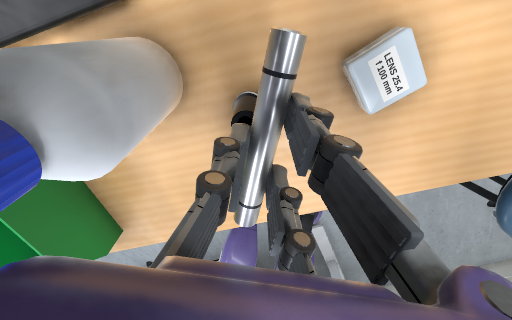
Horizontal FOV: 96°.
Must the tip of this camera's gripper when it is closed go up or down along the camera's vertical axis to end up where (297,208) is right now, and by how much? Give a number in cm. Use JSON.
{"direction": "down", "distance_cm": 3.4}

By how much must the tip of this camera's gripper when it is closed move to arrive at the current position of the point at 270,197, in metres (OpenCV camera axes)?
(0.005, 0.028, 0.005)

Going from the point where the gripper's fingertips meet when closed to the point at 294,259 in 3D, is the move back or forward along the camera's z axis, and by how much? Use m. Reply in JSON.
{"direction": "back", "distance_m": 0.041}

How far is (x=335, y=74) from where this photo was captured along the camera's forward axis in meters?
0.21

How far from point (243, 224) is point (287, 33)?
0.440 ft

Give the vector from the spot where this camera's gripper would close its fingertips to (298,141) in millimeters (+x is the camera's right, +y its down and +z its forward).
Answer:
(16, -5, -40)

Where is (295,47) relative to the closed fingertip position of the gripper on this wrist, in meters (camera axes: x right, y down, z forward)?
(0.016, -0.054, -0.028)

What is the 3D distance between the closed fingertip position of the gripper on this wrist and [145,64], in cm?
10.2

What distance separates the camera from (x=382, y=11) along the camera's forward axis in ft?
0.62

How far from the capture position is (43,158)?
99mm

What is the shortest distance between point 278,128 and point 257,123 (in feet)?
0.04

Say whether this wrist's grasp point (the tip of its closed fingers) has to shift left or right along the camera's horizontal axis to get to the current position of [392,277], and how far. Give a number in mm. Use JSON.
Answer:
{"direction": "right", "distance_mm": 28}

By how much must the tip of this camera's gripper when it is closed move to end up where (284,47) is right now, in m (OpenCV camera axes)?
(0.010, -0.054, -0.029)

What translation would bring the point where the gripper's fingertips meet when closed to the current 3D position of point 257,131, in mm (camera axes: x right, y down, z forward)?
(-3, -14, -3)

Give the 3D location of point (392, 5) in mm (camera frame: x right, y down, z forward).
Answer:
(110, -125, 186)

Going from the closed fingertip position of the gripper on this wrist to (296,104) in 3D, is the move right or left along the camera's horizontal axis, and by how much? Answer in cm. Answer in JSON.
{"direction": "right", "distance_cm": 1.8}

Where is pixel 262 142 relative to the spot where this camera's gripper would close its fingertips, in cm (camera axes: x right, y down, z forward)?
(0.0, -0.7, -0.1)

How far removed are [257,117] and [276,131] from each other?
0.01 metres

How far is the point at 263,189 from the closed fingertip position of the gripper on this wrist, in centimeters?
3.3

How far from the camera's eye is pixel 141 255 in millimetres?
1695
